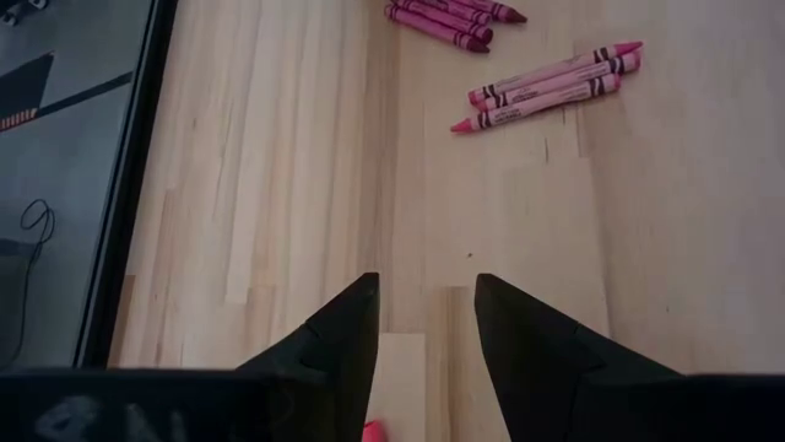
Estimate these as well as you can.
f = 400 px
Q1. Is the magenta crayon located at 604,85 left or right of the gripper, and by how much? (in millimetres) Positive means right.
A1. 99

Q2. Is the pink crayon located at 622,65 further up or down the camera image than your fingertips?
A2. up

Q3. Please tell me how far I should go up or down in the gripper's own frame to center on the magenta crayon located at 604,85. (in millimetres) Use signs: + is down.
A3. -53

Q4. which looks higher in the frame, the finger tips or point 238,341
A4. the finger tips

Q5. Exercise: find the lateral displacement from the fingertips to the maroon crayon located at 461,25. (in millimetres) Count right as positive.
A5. 32

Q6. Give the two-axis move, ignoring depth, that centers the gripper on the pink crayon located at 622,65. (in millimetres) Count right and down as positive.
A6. [108, -63]

